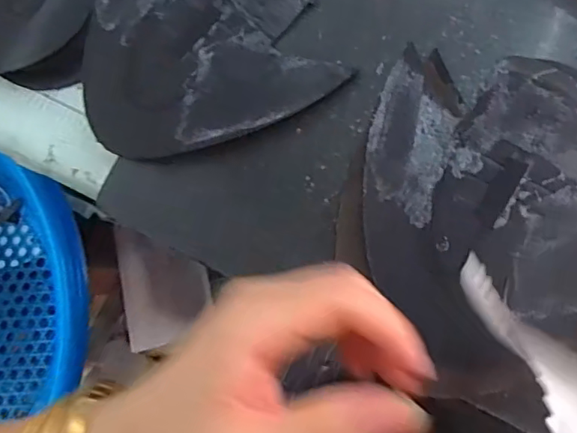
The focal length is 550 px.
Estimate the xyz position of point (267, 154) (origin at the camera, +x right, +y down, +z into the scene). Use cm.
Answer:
(-1.3, -4.2, 36.8)

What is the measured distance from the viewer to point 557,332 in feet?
1.014

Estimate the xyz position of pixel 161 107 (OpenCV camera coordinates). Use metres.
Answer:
(-0.083, -0.074, 0.375)

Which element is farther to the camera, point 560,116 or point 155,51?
point 155,51

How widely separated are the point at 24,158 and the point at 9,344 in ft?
1.129

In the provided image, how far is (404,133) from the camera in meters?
0.341

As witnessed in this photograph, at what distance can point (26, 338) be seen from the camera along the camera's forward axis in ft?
2.286

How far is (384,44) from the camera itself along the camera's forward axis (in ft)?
1.190

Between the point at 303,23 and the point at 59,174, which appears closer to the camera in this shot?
the point at 303,23

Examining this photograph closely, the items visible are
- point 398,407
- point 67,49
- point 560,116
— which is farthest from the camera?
point 67,49

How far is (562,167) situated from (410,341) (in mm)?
184

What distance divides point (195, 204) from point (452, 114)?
17.9 cm

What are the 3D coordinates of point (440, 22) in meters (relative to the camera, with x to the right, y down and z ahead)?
(0.106, -0.135, 0.359)

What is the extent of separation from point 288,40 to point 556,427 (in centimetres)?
29.1

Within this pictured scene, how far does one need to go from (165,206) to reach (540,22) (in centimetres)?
28.3

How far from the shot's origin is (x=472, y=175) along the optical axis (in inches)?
13.05

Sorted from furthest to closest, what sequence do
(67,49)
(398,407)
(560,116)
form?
(67,49) > (560,116) > (398,407)

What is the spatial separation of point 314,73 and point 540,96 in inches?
5.86

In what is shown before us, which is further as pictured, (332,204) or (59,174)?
(59,174)

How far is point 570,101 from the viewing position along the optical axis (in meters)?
0.318

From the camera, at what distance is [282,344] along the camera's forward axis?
198mm

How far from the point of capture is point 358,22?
1.208 feet

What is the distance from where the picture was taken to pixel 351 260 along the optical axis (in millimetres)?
340
